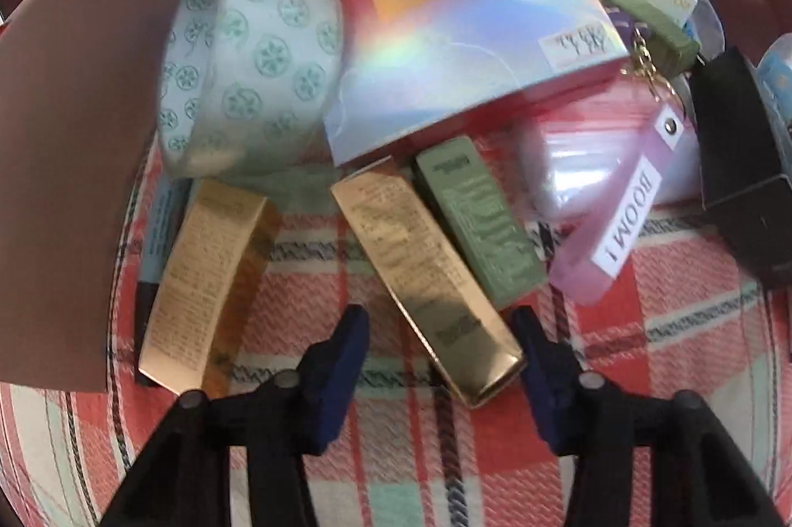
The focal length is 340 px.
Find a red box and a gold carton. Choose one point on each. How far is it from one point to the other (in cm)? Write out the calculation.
Red box: pixel (453, 29), depth: about 9.4 cm
Gold carton: pixel (425, 275), depth: about 9.8 cm
Offset in the image plane: about 7.5 cm
Depth offset = 9.8 - 9.4 = 0.4 cm
Straight-line distance = sqrt(offset in the image plane^2 + depth offset^2) = sqrt(7.5^2 + 0.4^2) = 7.5 cm
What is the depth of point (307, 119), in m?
0.105
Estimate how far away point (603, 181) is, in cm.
12.5
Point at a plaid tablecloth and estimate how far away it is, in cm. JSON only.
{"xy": [497, 504], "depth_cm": 9.5}
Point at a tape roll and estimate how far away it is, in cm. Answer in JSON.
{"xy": [246, 68], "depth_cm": 7.8}
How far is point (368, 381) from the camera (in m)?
0.111
